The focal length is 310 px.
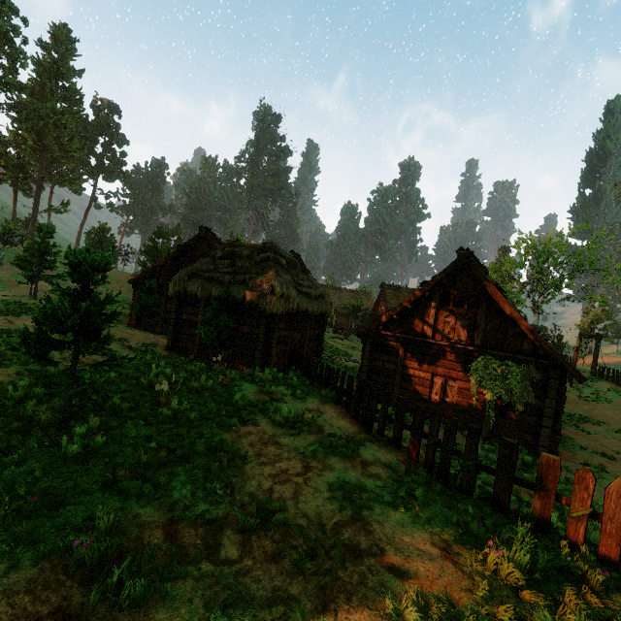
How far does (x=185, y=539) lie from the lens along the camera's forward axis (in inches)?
154

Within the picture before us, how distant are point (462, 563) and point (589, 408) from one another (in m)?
24.4

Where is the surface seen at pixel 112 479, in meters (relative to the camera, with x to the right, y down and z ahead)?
(-3.06, 2.61, 4.79)

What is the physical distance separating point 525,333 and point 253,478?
1205cm

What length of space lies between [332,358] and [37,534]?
890 inches

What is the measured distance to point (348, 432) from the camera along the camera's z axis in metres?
8.16

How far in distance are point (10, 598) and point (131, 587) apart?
1.11 meters

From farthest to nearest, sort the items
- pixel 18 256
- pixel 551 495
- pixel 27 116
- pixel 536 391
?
pixel 27 116, pixel 18 256, pixel 536 391, pixel 551 495

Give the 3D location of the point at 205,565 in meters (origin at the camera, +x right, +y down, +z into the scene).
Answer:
(-1.22, 2.96, 3.61)

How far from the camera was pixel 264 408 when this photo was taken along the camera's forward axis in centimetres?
871

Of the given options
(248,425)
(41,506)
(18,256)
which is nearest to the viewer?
(41,506)

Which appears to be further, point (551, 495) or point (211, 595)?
point (551, 495)

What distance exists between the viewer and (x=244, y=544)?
3.98 metres

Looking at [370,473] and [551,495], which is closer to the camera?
[551,495]

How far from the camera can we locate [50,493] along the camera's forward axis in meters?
4.38

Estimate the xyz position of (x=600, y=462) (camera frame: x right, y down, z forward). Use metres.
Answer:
(11.40, 5.98, 12.22)

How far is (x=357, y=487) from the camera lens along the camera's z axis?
5.41 m

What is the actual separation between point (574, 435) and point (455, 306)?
35.1ft

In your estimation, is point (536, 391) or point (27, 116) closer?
point (536, 391)

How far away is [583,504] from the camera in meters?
4.67

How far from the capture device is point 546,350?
12.0 m

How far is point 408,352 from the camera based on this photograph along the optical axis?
601 inches

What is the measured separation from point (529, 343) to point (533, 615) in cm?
1170
